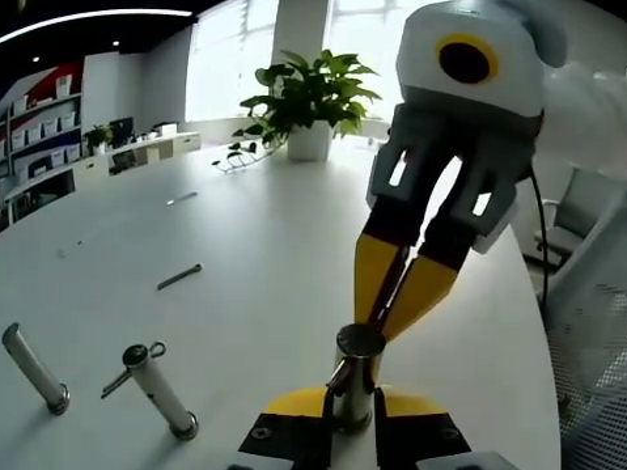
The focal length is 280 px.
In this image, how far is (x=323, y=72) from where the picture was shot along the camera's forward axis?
755 millimetres

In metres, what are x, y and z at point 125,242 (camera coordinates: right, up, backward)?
(-0.262, -0.002, -0.321)

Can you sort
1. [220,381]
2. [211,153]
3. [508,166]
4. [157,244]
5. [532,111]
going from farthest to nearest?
[211,153] > [157,244] > [220,381] > [508,166] > [532,111]

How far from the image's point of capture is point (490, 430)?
4.23 inches

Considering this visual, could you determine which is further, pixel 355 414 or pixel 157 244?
pixel 157 244

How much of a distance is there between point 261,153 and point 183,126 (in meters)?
3.59

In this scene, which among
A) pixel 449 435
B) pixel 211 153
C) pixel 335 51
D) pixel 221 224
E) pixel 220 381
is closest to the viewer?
pixel 449 435

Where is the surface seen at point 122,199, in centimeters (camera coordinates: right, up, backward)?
(-42.7, 9.1, -50.9)

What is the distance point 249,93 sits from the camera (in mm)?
2982

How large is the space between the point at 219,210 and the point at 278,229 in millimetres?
128

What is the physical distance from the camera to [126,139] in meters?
2.77

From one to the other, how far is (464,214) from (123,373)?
0.545ft

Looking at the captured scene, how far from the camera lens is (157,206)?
0.45m

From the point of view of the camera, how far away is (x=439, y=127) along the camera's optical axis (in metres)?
0.13

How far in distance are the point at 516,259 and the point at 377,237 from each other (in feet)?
0.98

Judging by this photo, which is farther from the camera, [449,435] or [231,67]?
[231,67]

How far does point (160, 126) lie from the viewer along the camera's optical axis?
3.13 meters

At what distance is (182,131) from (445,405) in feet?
14.78

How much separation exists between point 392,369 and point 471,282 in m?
0.15

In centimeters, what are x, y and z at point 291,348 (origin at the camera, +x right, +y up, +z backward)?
(-1.6, -7.6, -17.7)

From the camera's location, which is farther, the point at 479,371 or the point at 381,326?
the point at 479,371

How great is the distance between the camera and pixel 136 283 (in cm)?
24.0

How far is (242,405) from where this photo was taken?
0.442 feet
